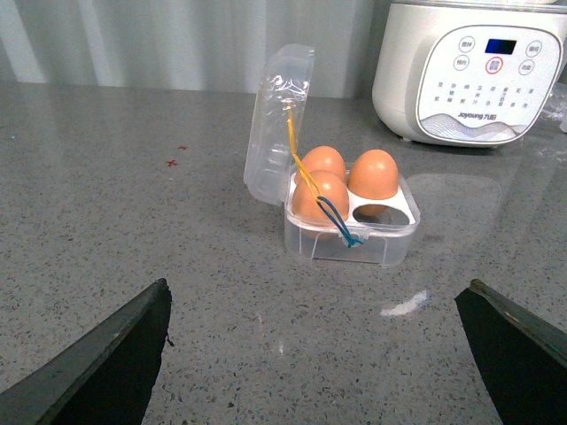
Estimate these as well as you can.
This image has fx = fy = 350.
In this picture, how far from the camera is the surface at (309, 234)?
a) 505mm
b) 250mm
b) 250mm
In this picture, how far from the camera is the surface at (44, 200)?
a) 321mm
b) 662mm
a) 321mm
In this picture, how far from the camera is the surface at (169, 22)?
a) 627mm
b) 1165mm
a) 627mm
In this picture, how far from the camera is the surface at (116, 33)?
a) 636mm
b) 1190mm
a) 636mm
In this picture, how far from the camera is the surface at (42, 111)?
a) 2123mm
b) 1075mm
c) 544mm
c) 544mm
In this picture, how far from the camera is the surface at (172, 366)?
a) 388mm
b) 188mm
b) 188mm
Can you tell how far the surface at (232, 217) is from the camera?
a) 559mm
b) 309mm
b) 309mm
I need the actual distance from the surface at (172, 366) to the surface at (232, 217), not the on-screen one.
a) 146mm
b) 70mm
a) 146mm
